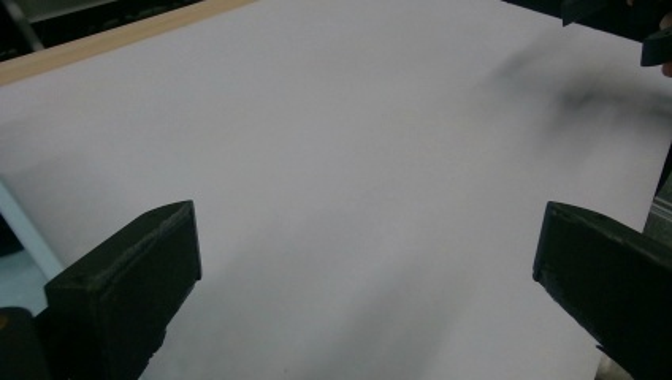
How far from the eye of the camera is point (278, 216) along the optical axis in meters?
0.251

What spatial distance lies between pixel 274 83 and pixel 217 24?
15.1 cm

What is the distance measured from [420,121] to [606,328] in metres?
0.283

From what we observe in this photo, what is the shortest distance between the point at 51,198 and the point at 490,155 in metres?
0.353

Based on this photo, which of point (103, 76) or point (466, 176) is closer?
point (466, 176)

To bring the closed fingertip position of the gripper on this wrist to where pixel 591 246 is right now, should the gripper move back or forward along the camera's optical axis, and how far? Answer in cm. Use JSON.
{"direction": "back", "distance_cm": 4.1}

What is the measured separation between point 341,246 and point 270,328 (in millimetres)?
71

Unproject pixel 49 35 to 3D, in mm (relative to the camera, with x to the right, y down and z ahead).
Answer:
(-1311, -709, 1563)

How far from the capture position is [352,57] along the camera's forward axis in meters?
0.406

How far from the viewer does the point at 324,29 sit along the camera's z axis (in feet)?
1.468

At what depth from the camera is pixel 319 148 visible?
11.84 inches

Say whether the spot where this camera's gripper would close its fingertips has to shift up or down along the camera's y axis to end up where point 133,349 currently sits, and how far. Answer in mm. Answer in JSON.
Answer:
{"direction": "down", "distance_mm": 21}

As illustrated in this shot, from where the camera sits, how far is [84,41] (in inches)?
16.81

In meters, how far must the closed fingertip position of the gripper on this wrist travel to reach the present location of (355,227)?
0.137

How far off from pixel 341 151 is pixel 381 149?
3.5 centimetres

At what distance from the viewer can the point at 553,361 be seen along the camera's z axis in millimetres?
196

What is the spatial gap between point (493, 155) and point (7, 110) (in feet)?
1.441

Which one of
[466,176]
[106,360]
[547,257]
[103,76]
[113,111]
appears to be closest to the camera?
[106,360]

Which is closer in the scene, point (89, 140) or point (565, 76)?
point (89, 140)

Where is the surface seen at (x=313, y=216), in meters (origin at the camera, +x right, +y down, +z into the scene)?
(-0.017, 0.019, 0.253)

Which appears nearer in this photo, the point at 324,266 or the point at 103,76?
the point at 324,266

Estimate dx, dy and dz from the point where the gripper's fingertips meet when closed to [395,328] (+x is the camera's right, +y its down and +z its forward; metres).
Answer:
(0.025, 0.074, 0.089)

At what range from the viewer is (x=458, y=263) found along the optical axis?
234 mm

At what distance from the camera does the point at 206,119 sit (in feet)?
1.040

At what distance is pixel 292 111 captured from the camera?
1.091ft

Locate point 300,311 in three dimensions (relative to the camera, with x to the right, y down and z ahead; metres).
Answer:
(-0.022, 0.073, 0.206)

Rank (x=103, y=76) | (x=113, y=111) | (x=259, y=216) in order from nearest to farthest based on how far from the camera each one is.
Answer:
1. (x=259, y=216)
2. (x=113, y=111)
3. (x=103, y=76)
